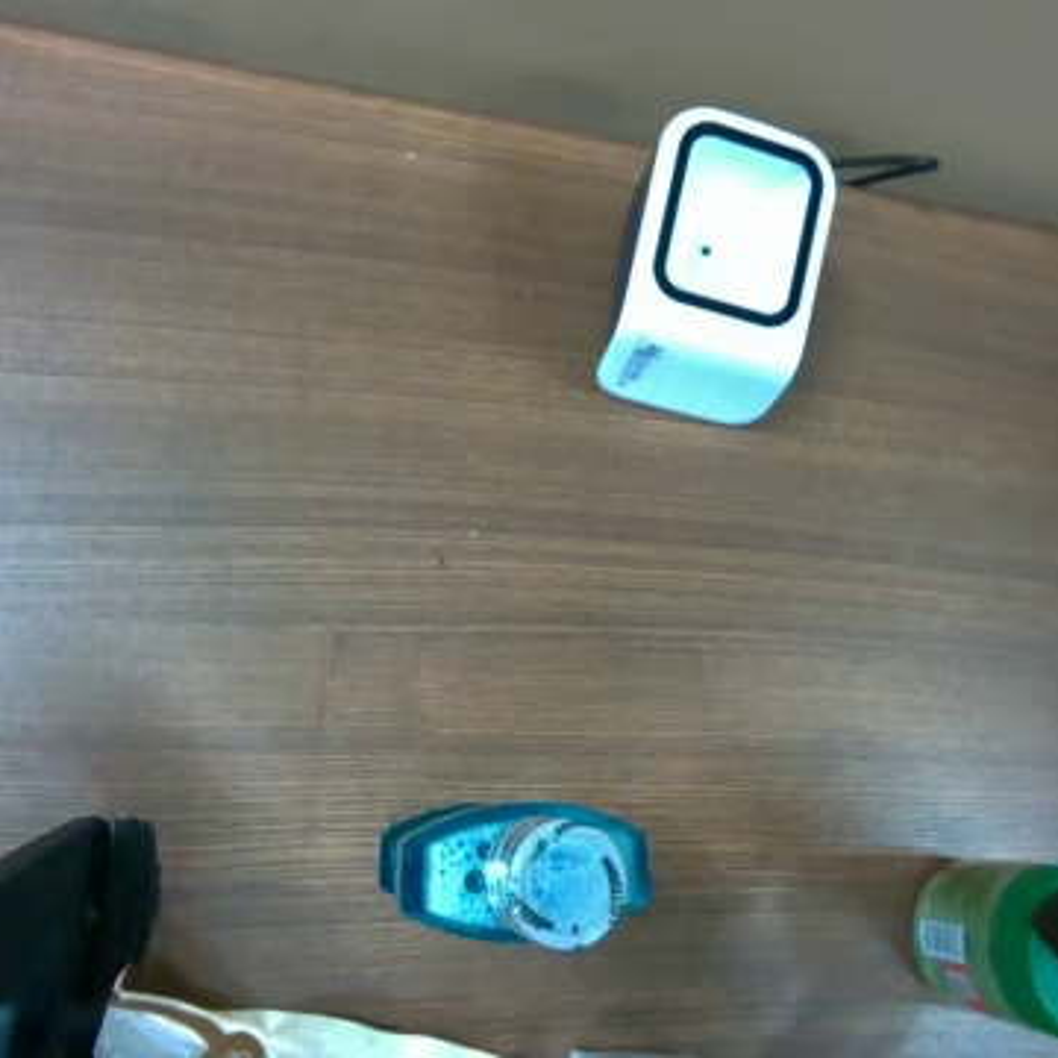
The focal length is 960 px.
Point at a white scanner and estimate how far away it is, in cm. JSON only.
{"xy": [730, 218], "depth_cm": 43.9}
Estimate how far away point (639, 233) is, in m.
0.44
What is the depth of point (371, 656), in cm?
41.4
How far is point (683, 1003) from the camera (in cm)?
40.7
